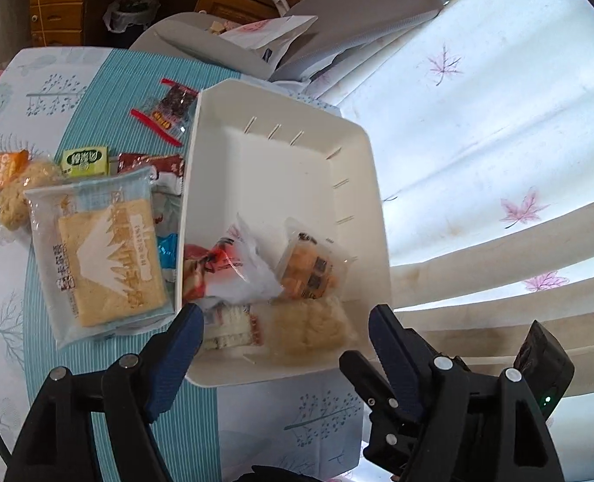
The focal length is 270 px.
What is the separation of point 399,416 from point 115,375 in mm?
139

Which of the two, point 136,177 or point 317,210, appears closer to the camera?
point 136,177

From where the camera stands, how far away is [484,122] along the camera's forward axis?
0.892ft

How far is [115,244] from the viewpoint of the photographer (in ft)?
0.653

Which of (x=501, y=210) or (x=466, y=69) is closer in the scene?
(x=501, y=210)

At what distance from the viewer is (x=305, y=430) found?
12.01 inches

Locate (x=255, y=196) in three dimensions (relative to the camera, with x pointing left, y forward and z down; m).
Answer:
(0.055, 0.349, -0.060)

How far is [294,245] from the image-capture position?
1.048ft

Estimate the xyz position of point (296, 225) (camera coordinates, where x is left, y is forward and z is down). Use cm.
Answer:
(0.0, 37.4, -2.2)

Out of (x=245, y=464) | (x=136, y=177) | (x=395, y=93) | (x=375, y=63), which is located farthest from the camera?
(x=375, y=63)

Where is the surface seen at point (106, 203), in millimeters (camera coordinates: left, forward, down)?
(170, 195, -33)

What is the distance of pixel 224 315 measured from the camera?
0.275 meters

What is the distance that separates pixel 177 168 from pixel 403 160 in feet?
1.121

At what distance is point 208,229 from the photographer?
0.304 m

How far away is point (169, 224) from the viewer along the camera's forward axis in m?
0.281

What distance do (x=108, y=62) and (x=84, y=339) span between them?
391 millimetres

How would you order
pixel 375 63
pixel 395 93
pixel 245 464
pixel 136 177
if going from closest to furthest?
pixel 136 177 < pixel 245 464 < pixel 395 93 < pixel 375 63

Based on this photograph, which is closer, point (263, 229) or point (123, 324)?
point (123, 324)

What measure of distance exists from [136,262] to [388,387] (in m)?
0.228

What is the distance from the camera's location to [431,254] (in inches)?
12.68

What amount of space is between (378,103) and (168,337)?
0.475 metres

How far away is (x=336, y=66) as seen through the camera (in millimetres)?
602

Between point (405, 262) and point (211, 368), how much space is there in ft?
0.944
